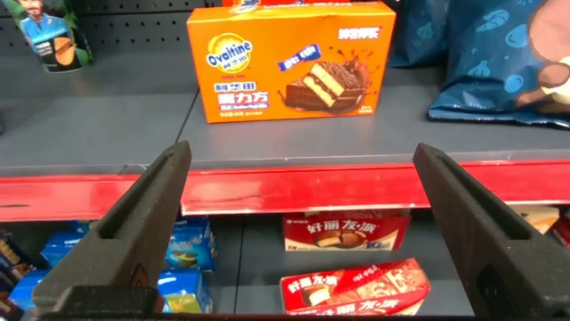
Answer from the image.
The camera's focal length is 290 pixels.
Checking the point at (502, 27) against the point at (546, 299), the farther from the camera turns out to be the point at (502, 27).
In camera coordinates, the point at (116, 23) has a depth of 481 millimeters.
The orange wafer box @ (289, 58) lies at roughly 267 millimeters from the camera.
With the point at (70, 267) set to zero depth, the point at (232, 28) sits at 182 millimeters.
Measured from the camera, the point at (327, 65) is 273 millimeters away.
